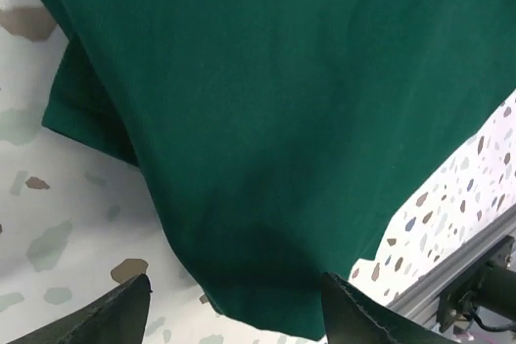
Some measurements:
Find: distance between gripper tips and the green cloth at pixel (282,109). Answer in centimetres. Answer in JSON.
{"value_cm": 7.5}

